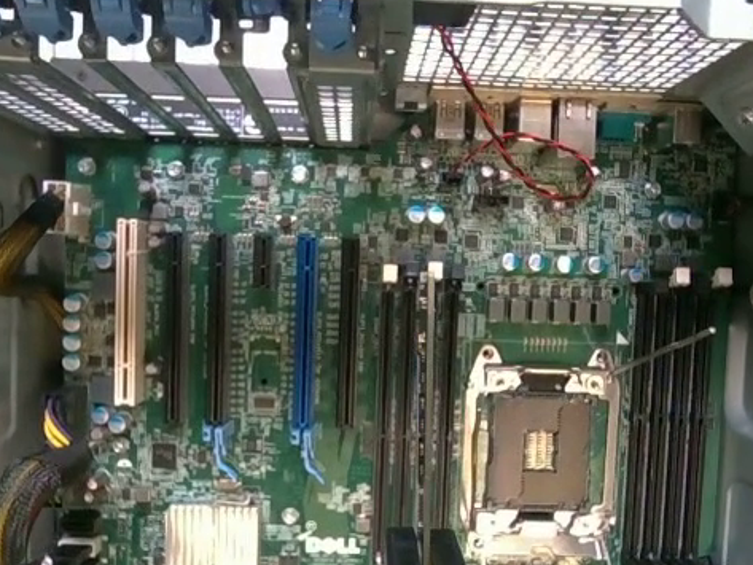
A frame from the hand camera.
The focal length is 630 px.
The camera is separated from the CPU socket located at (535, 454) by 310 millimetres.
The CPU socket located at (535, 454) is roughly 76 millimetres across.
